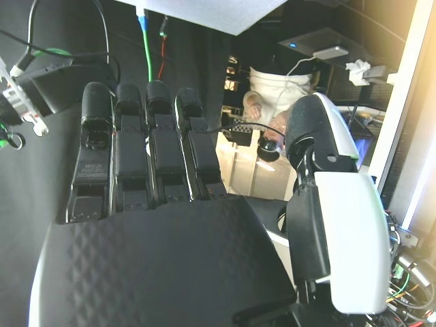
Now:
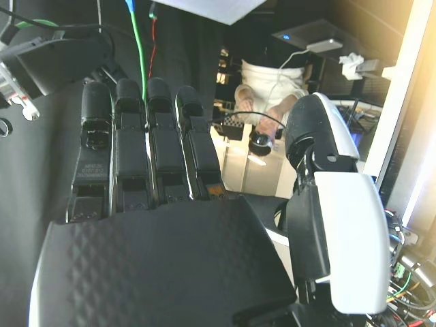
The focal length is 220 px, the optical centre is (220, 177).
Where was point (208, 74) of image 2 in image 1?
[216, 81]
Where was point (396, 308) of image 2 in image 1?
[395, 309]
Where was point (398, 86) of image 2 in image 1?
[400, 91]
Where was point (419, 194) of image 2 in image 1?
[419, 197]
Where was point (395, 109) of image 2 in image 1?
[396, 114]
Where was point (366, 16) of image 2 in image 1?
[371, 24]
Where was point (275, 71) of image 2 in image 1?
[283, 78]
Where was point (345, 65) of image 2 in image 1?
[351, 72]
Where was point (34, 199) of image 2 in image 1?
[50, 199]
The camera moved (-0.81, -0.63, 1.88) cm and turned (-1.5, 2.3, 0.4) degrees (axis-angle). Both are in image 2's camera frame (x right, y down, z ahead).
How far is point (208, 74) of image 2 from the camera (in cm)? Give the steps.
Same point in image 1: (216, 81)
Lens distortion: small
With the camera's turn undone = (216, 81) rotated by (1.5, -2.3, -0.4) degrees = (206, 74)
Parallax in x = 206 - 208 = -2 px, too small to triangulate
Depth by eye ≈ 106.7 cm
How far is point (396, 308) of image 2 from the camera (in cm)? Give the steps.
Same point in image 1: (395, 309)
Lens distortion: too large to triangulate
Depth by eye ≈ 29.0 cm
